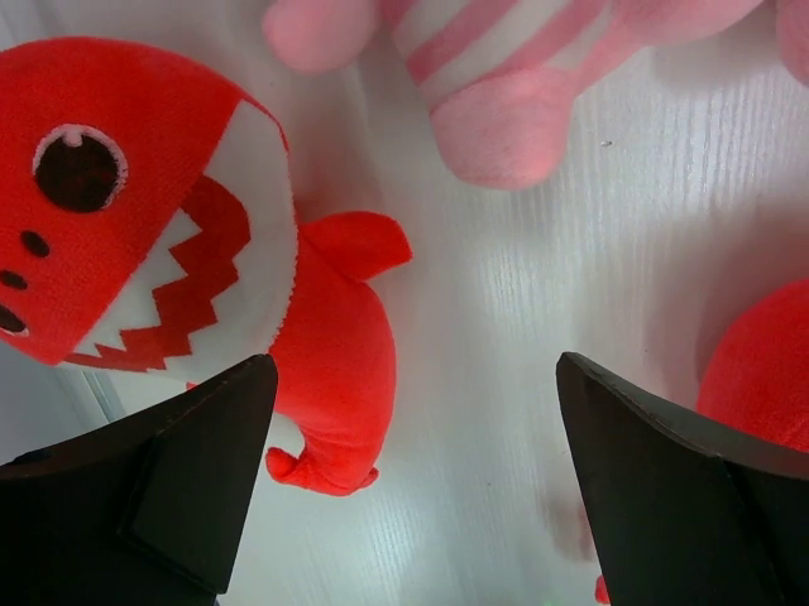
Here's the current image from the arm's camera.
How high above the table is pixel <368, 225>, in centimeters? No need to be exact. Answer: 3
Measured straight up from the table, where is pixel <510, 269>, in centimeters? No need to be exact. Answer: 0
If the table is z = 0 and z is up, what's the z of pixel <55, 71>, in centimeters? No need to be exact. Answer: 8
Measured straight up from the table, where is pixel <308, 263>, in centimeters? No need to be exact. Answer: 5
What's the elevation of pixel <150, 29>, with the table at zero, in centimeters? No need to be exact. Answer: 0
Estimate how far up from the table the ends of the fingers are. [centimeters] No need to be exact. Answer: 9
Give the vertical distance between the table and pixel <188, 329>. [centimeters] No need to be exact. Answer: 9
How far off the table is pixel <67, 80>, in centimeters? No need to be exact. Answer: 8
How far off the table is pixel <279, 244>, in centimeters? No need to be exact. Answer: 6
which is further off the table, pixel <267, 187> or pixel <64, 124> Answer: pixel <64, 124>
